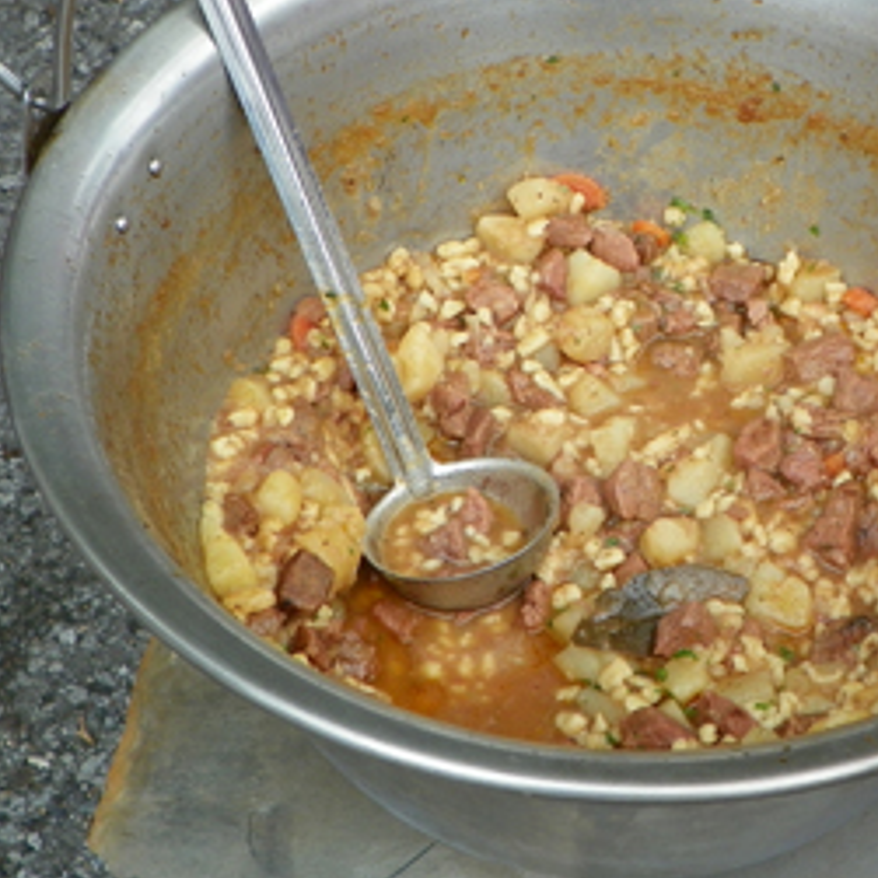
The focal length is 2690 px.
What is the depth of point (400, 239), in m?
1.299
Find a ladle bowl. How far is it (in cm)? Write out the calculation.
Position in the image: (494, 487)
Edges: (383, 575), (554, 487)
Apparent size = √((554 - 383)² + (575 - 487)²) = 192 px
Real size ≈ 8.8 cm
Depth = focal length · real size / apparent size = 2690 · 8.8 / 192 = 123.3 cm
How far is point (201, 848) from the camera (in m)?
1.211
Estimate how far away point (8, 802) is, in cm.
129.9
